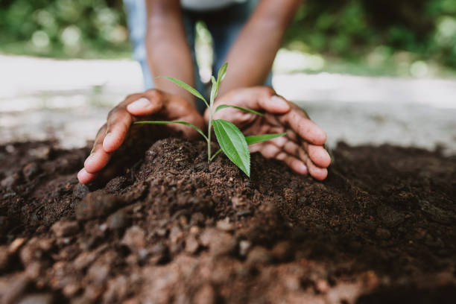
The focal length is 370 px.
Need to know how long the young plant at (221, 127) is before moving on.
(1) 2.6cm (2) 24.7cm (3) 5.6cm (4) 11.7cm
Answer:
4
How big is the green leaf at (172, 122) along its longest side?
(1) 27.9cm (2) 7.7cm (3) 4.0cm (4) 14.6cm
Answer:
2
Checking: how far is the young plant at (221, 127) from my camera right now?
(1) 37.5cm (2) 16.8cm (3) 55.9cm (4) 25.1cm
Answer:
1
